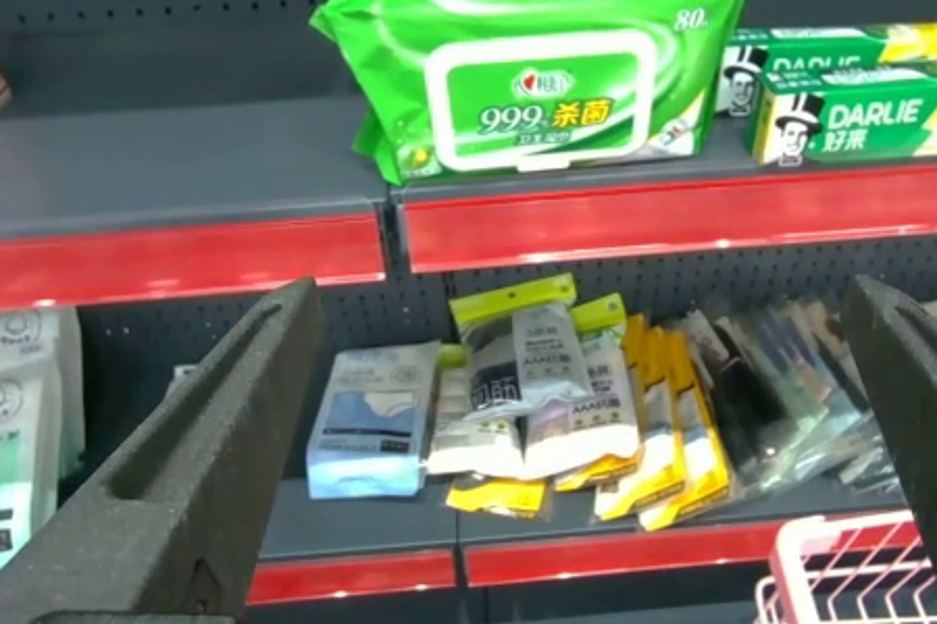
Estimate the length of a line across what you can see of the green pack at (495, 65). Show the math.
True size ≈ 18.1 cm
Edges: (356, 76), (722, 49)
Apparent size = √((722 - 356)² + (76 - 49)²) = 367 px
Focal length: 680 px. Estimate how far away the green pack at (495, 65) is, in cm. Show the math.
Distance = focal length × true size / apparent size = 680 × 18.1 / 367 = 33.5 cm
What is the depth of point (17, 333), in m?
0.710
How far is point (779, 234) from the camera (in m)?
0.385
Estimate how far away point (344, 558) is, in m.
0.669
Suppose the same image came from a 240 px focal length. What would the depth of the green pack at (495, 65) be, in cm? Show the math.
Distance = focal length × true size / apparent size = 240 × 18.1 / 367 = 11.8 cm
